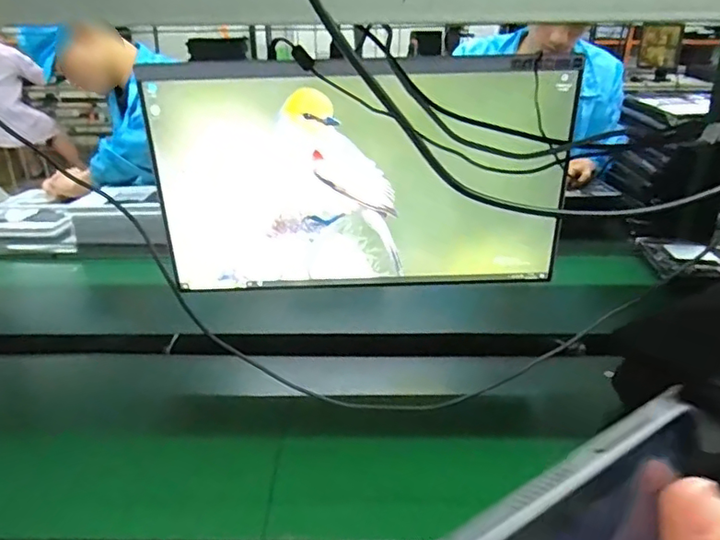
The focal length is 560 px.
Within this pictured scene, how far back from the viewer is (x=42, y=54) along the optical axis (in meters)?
1.38

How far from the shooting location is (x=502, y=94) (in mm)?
583

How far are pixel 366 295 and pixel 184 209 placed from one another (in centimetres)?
44.4

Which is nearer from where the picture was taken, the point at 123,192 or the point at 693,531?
the point at 693,531

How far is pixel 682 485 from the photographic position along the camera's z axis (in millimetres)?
149

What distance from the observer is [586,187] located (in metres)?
1.15

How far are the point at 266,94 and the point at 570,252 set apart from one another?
2.555 feet

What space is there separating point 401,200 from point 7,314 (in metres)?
0.88

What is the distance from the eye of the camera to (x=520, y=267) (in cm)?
72.7

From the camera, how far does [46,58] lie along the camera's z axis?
1388 millimetres

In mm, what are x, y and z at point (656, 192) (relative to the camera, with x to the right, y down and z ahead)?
(569, -149, 1075)

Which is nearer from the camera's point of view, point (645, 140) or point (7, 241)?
point (645, 140)

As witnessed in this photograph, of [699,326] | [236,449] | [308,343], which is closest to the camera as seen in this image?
[699,326]

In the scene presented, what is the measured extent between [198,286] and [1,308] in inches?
24.95

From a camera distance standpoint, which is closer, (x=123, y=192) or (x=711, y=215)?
(x=711, y=215)

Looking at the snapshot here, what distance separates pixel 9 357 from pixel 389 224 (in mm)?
562

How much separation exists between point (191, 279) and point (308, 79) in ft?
0.98

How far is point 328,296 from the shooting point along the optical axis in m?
1.03

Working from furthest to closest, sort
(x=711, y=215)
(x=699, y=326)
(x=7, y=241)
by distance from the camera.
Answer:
1. (x=7, y=241)
2. (x=711, y=215)
3. (x=699, y=326)

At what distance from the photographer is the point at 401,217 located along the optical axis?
690 millimetres

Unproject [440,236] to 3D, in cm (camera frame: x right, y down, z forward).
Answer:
(10.0, -4.2, 70.0)

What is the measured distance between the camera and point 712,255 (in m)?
0.98

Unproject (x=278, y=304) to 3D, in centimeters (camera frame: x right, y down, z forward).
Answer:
(-14.6, 6.2, 100.5)
